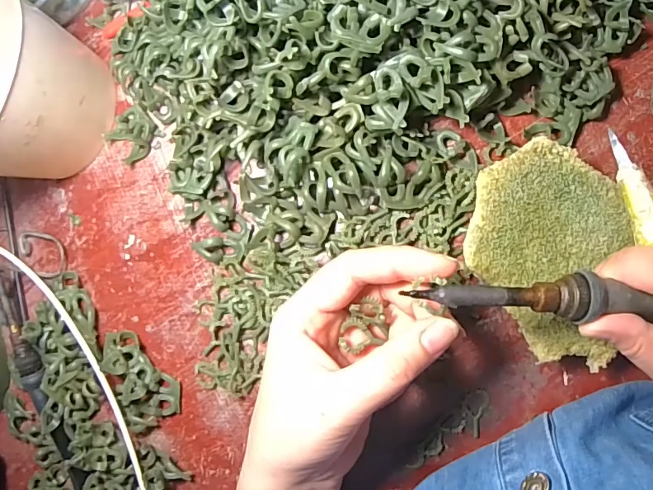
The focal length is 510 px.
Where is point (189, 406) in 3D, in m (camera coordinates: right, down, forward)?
(-0.095, 0.108, 0.323)

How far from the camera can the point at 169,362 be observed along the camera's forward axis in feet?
1.068

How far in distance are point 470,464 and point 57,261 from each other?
1.012ft

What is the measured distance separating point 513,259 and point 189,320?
0.204m

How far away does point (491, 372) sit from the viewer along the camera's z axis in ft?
0.939

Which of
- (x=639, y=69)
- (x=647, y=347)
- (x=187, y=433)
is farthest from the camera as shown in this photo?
(x=187, y=433)

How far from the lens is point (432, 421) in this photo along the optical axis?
0.292 meters

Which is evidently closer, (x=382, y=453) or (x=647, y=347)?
(x=647, y=347)

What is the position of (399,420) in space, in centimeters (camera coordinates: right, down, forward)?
(4.2, 10.8, 29.6)

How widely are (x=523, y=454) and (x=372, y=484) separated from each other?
0.111m

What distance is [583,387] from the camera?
0.902ft

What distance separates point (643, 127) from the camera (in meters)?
0.266

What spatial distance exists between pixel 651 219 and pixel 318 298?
0.155 m

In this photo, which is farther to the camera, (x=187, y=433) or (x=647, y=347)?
(x=187, y=433)

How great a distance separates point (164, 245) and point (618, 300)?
0.269 meters

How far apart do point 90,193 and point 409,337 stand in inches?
9.97

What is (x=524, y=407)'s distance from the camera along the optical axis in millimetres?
282

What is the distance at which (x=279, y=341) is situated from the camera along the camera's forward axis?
23.6 centimetres

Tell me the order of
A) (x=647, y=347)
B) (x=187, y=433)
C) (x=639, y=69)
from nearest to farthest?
(x=647, y=347) → (x=639, y=69) → (x=187, y=433)

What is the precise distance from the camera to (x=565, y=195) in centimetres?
23.9

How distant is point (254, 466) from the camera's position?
0.769 ft

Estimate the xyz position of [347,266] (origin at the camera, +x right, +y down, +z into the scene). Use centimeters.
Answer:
(0.9, 1.0, 22.8)
